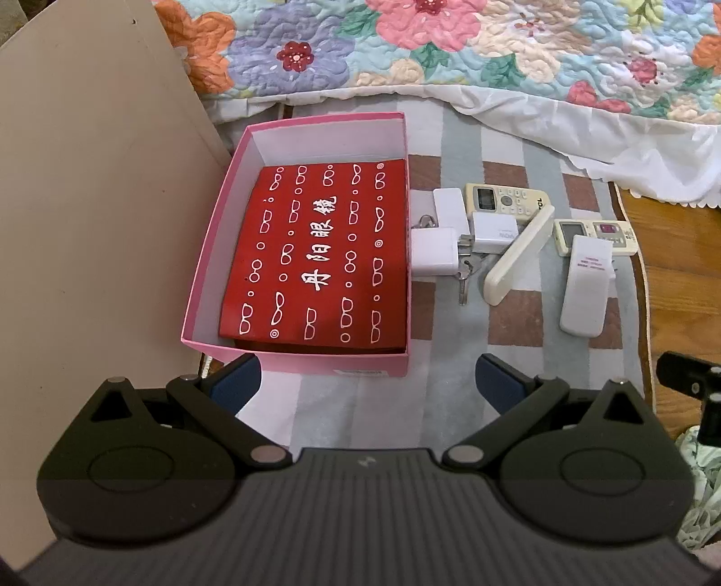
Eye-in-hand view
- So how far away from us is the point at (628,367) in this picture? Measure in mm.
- About 300 millimetres.
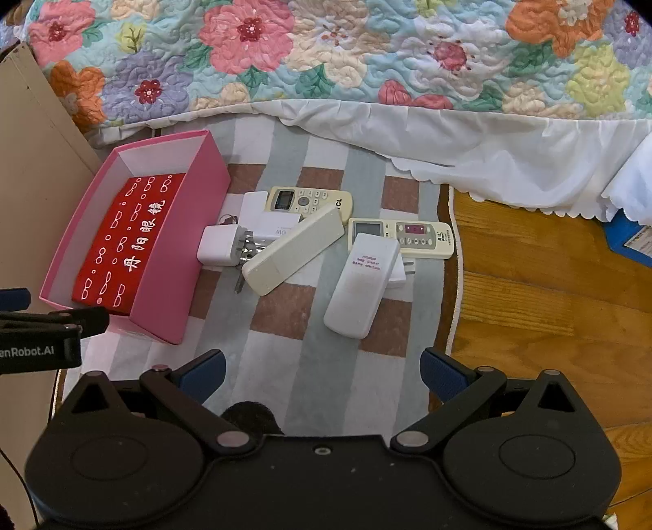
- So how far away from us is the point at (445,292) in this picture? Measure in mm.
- About 362 millimetres.
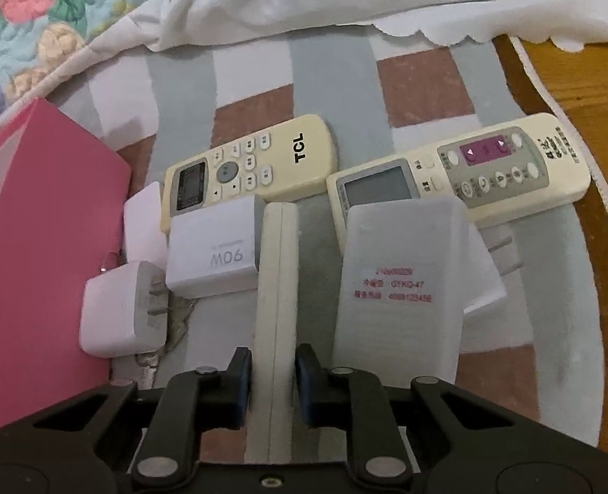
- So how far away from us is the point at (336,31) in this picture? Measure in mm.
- About 272 millimetres.
